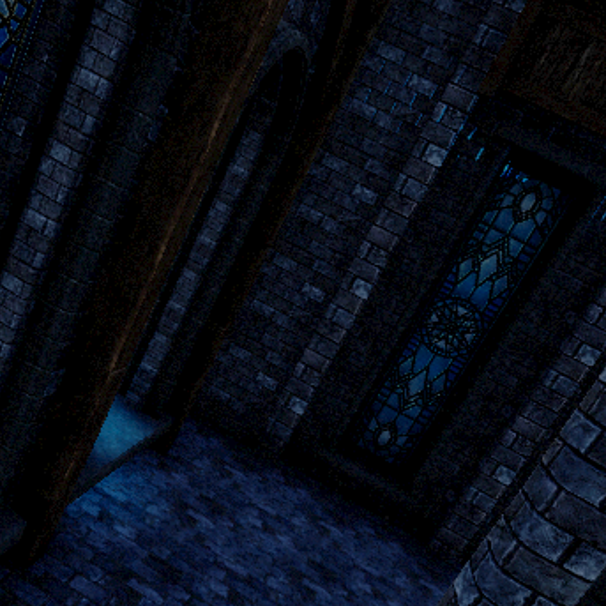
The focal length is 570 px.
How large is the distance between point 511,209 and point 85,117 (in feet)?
21.5

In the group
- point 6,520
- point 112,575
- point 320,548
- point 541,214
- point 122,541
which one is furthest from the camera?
point 541,214

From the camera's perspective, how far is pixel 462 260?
8382 millimetres

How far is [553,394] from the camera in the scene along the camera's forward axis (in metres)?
7.81

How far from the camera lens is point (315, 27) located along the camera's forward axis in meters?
6.02

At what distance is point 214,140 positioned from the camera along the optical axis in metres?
3.74

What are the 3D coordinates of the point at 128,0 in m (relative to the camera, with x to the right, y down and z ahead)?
(-0.88, -1.48, 2.95)

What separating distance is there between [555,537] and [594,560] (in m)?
0.24

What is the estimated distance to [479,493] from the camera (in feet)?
26.3

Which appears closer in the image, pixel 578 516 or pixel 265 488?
pixel 578 516

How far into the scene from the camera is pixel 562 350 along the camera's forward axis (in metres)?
7.78

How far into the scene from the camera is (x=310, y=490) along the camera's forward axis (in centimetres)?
820

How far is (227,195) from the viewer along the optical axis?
19.8ft

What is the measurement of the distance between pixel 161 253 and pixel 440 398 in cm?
587

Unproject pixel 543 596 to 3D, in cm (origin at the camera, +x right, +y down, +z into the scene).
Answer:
(141, 174, 327)

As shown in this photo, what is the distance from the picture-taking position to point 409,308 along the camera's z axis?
26.8 ft

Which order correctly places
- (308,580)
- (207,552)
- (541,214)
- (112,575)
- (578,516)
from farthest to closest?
(541,214) > (308,580) > (207,552) > (112,575) > (578,516)

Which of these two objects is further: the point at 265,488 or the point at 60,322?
the point at 265,488

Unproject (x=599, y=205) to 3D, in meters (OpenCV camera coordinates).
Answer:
(3.74, -1.17, 7.79)

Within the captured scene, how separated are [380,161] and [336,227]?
102 centimetres

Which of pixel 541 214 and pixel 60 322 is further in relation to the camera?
pixel 541 214

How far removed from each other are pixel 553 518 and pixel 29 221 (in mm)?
3428

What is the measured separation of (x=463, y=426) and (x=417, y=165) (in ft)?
12.1
